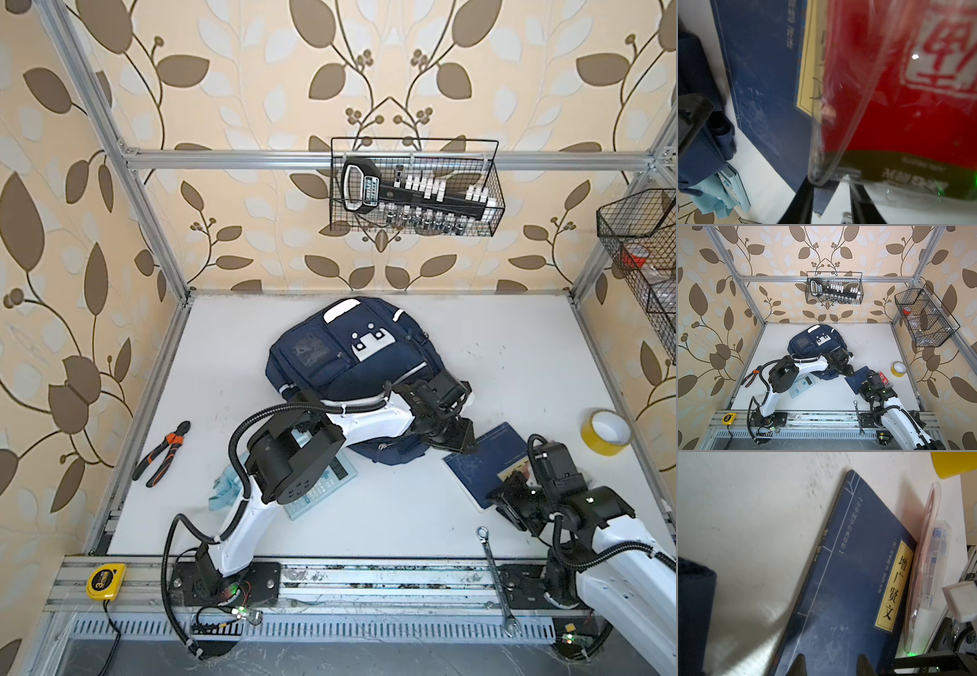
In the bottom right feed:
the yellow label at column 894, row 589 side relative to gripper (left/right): Right
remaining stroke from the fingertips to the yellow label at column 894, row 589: 3.4 inches
